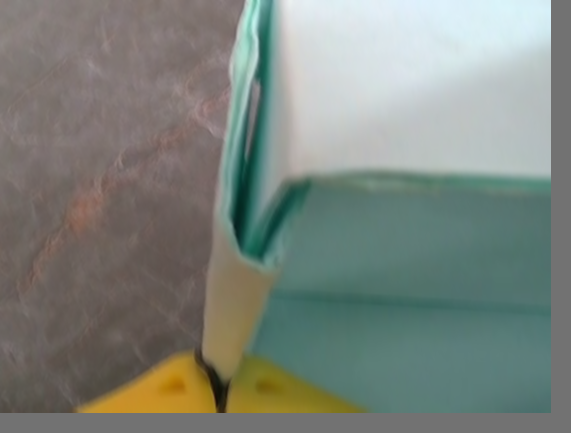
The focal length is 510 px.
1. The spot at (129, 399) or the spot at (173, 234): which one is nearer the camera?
the spot at (129, 399)
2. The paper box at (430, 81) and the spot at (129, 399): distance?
about 6.1 centimetres
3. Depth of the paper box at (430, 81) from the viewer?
about 6.9 centimetres
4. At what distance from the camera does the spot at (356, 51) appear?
about 7.2 centimetres
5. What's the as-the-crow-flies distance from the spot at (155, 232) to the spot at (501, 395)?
about 11.2 centimetres
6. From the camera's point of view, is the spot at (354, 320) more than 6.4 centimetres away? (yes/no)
yes
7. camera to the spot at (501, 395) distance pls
about 15.0 centimetres
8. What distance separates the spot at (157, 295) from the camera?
about 15.3 centimetres
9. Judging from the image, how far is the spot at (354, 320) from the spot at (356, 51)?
about 9.8 centimetres
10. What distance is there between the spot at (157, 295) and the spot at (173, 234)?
about 2.3 centimetres
